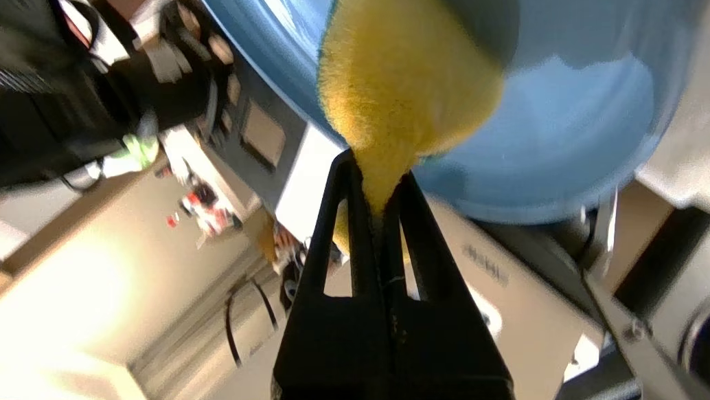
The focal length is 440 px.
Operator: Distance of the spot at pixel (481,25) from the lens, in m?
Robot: around 0.13 meters
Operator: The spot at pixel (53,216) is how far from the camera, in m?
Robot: around 3.46 meters
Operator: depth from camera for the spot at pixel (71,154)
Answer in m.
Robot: around 0.33 meters
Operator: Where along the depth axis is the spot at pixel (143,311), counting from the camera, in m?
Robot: around 4.13 meters
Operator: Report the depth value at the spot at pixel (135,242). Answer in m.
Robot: around 3.61 meters
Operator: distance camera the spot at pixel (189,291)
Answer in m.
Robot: around 4.42 meters
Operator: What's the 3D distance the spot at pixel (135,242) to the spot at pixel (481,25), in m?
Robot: around 3.97 meters
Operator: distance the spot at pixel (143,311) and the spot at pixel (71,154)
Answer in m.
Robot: around 4.34 meters
